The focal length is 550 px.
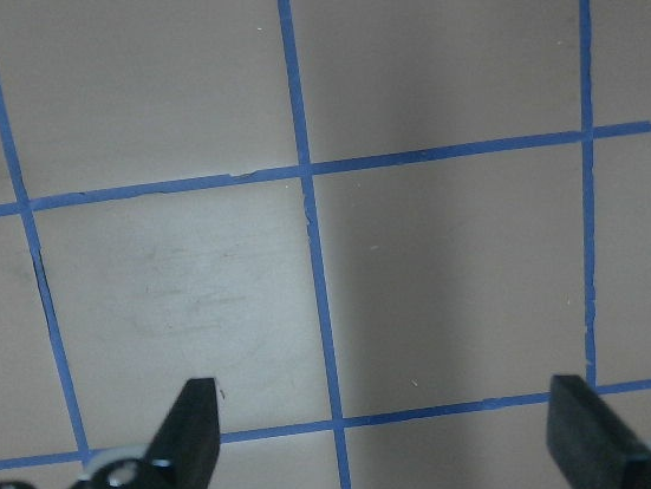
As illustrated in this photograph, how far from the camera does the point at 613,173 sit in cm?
46.7

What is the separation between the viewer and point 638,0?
439 mm

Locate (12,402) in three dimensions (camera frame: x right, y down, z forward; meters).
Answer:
(-0.287, 0.145, 0.512)

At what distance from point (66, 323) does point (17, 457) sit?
5.77 inches

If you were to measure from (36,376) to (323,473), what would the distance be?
279mm

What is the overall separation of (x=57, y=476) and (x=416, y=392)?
0.35m

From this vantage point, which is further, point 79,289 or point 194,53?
point 79,289

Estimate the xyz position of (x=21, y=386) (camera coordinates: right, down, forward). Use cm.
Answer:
(-27.6, 13.0, 50.9)

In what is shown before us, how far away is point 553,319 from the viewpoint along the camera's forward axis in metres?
0.49

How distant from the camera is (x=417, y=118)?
0.46 meters

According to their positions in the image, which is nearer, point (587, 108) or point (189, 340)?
point (587, 108)

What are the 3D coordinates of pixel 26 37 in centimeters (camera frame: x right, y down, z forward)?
(-23.6, -16.4, 44.6)

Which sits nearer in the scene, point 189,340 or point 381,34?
point 381,34

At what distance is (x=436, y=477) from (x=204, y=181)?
353 mm

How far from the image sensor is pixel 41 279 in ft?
1.60

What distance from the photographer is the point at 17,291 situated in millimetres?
490

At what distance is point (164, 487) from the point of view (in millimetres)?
98

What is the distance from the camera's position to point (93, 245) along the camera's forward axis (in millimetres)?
481

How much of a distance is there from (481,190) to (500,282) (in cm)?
8.5

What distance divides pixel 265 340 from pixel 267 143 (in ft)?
0.57

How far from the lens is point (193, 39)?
17.55 inches
